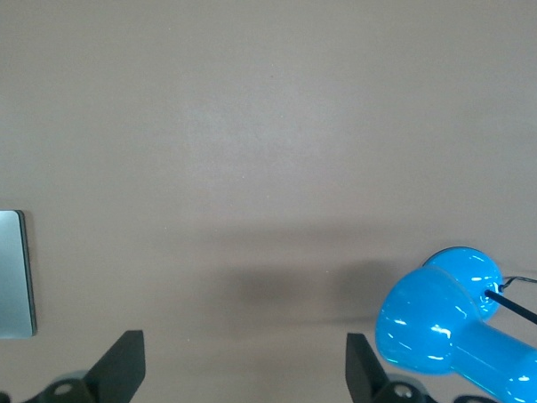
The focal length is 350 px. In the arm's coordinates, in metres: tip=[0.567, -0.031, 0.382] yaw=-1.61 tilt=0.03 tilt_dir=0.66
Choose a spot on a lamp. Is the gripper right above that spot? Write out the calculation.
Lamp: pixel (432, 329)
Spot straight below the gripper: (267, 229)
Gap right in the picture ≈ 0.160 m
Gap up in the picture ≈ -0.066 m
Picture right, in the arm's axes = (cos(yaw), sin(yaw)) = (cos(-1.61), sin(-1.61)) = (-0.039, -0.999)
Picture up, in the arm's axes = (-sin(yaw), cos(yaw)) = (0.999, -0.039)
Move = gap right * picture right + gap up * picture up = 0.160 * (-0.039, -0.999) + (-0.066) * (0.999, -0.039) = (-0.072, -0.157) m
New position = tip + move = (0.567, -0.031) + (-0.072, -0.157) = (0.495, -0.188) m
Length of the move = sqrt((-0.072)^2 + (-0.157)^2) = 0.173 m
Lined up (within 0.02 m)? 0.173 >= 0.02, so no
